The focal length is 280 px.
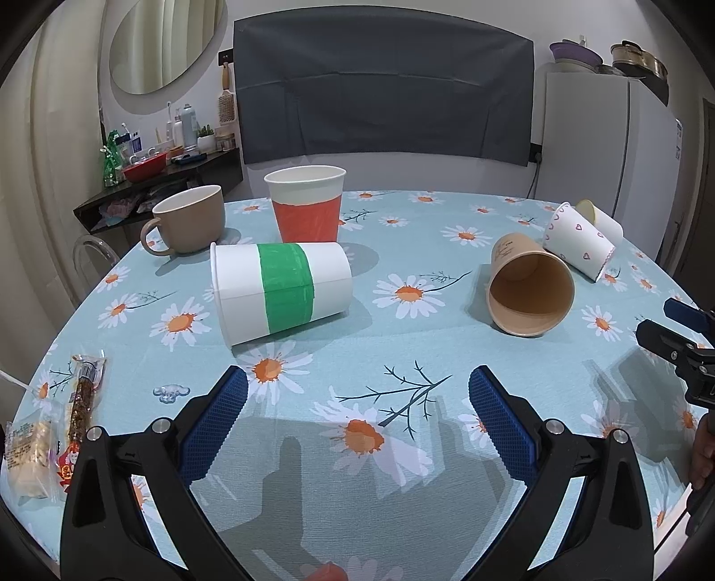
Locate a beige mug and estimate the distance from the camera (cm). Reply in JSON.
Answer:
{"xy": [189, 221], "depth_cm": 27.7}

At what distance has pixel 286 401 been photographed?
0.153 metres

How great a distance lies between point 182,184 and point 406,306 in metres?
0.863

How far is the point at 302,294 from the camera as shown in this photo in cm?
17.2

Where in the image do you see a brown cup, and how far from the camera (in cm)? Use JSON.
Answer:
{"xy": [529, 286], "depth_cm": 23.1}

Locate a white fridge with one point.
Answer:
(603,142)

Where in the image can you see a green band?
(281,288)

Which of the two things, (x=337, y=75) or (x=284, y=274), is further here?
(x=337, y=75)

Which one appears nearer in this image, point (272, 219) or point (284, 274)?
point (284, 274)

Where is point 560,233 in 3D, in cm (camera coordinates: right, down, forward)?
(25.1, -7.2, 26.7)

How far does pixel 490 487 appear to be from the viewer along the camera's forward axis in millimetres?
103

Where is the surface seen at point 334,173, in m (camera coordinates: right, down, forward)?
(-0.023, -0.119, 0.260)

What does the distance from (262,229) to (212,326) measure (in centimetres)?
19.3

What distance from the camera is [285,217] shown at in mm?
244

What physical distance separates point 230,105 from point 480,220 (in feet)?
3.088

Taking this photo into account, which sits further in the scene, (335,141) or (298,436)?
(335,141)

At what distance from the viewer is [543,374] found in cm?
15.9

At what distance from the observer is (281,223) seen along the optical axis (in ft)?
0.829

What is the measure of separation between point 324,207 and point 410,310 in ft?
0.390

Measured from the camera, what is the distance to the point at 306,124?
2.747 feet

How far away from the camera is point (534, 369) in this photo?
164 millimetres
